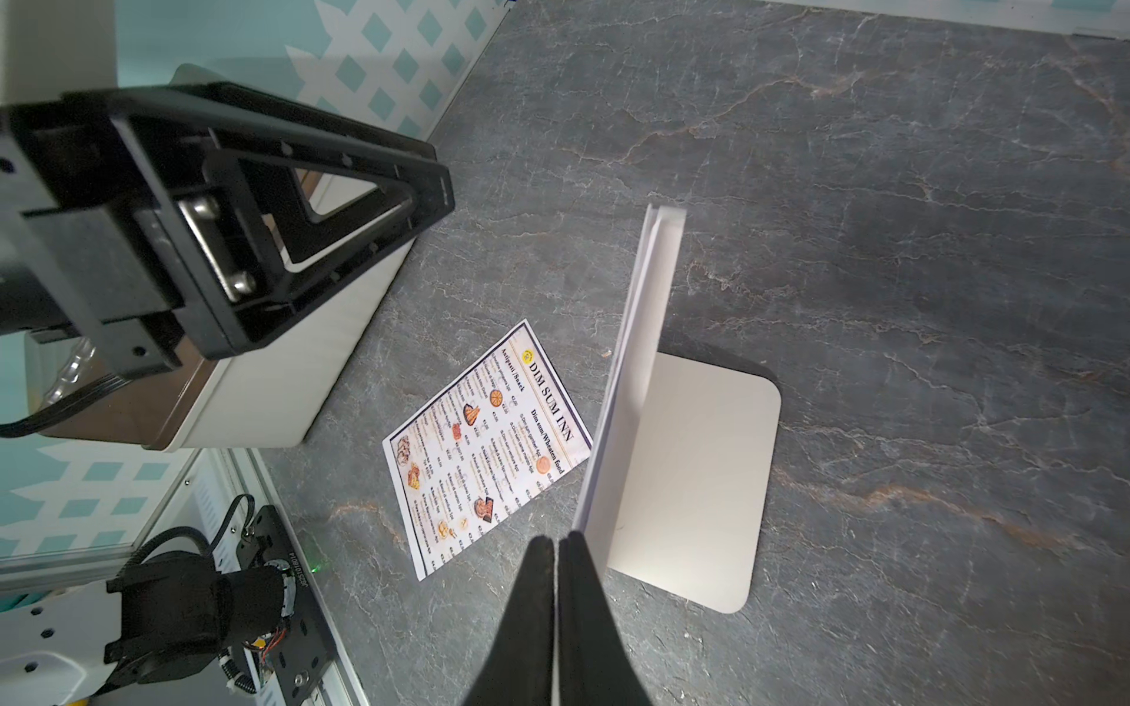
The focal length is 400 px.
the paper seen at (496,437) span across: 142 millimeters
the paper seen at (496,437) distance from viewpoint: 375 millimeters
